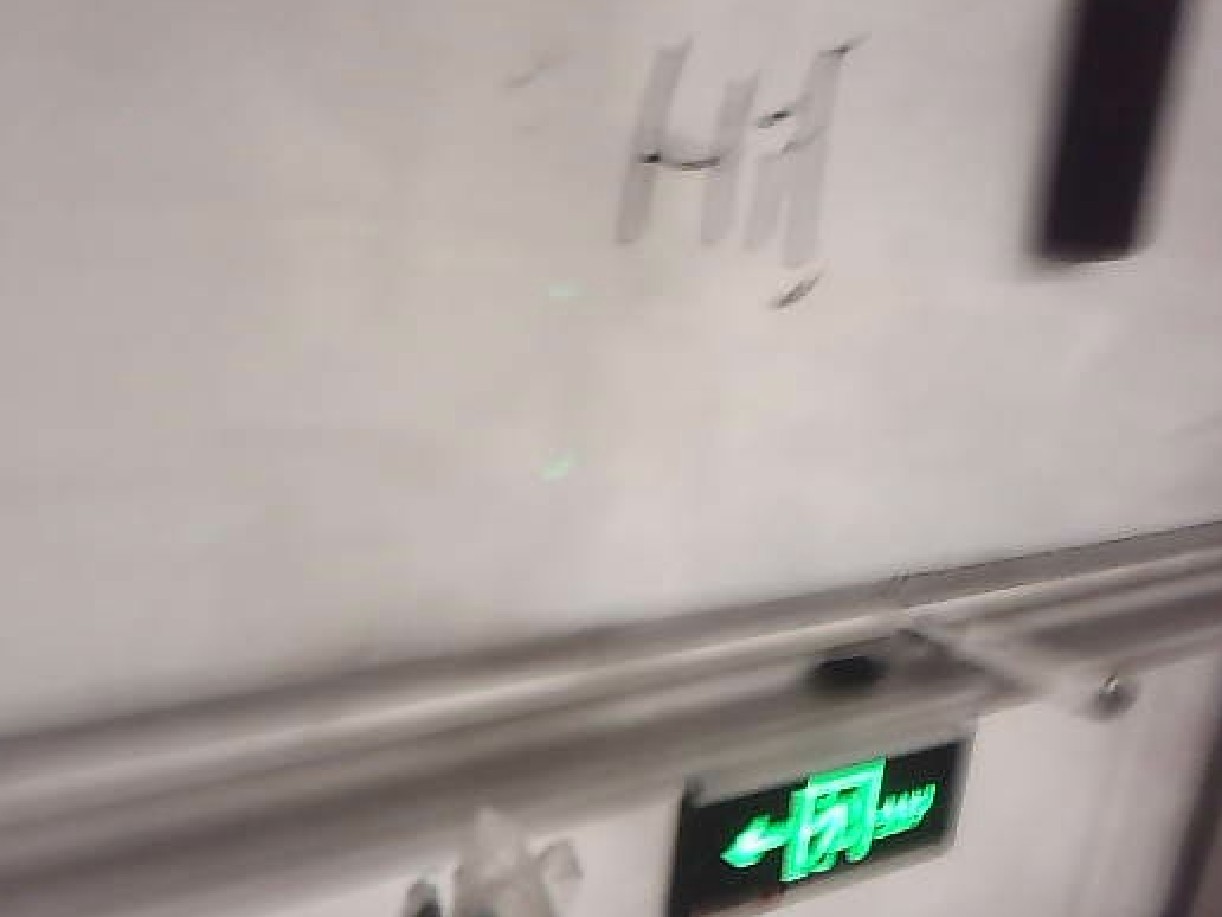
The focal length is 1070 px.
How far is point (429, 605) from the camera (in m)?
0.44
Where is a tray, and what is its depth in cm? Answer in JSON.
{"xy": [247, 790], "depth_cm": 41.3}
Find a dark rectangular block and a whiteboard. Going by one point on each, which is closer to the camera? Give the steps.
Dark rectangular block: at (1111, 117), depth: about 50.0 cm
Whiteboard: at (247, 292), depth: about 35.7 cm
Compare the depths: 35.7 < 50.0
Answer: whiteboard
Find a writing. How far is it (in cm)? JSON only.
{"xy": [732, 150], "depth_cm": 42.9}
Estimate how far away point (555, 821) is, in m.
0.44
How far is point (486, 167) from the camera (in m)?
0.38
